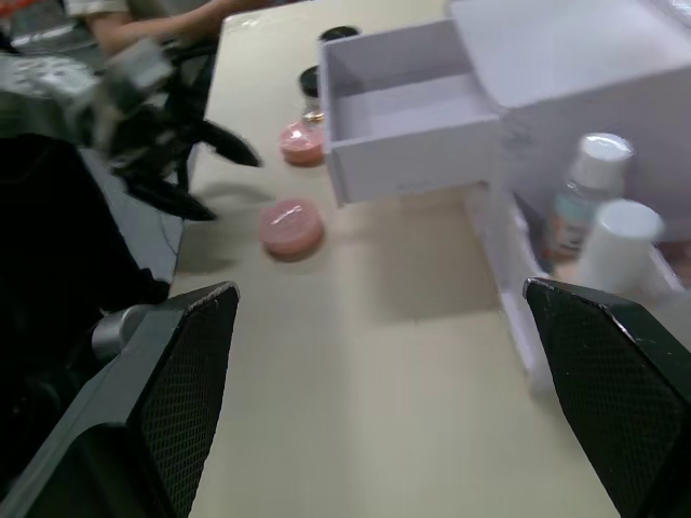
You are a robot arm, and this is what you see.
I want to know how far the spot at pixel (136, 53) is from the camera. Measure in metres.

0.298 m.

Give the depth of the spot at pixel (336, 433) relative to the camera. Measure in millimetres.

253 mm.

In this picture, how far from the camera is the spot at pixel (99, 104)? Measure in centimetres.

32.0 cm.

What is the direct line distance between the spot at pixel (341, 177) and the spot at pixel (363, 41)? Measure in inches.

5.6 in.

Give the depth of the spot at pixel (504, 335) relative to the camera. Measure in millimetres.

276 mm.

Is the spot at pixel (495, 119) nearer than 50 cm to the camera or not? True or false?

True.

